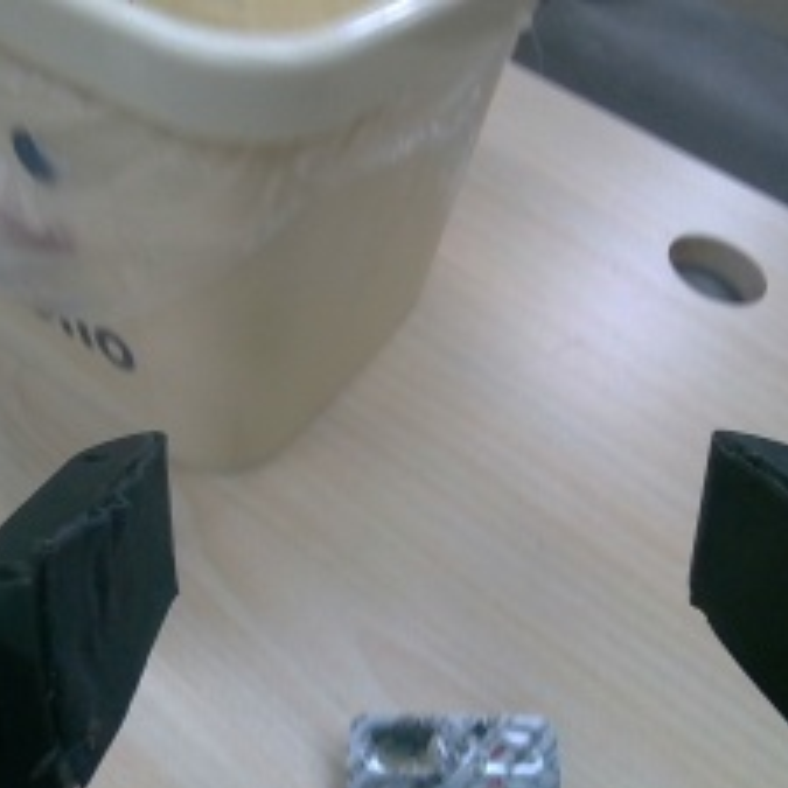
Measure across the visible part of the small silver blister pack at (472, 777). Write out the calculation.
Real size ≈ 5.5 cm
Edge pixels: (348, 777), (558, 777)
Apparent size = 558 − 348 = 210 px
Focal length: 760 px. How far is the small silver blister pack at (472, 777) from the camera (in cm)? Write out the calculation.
Distance from the camera = focal length × real size ÷ apparent size = 760 × 5.5 ÷ 210 = 19.9 cm
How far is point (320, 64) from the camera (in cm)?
13.9
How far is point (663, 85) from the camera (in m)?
1.773
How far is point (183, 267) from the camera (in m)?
0.170
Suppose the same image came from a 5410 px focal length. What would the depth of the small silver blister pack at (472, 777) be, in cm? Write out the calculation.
Distance from the camera = focal length × real size ÷ apparent size = 5410 × 5.5 ÷ 210 = 141.7 cm
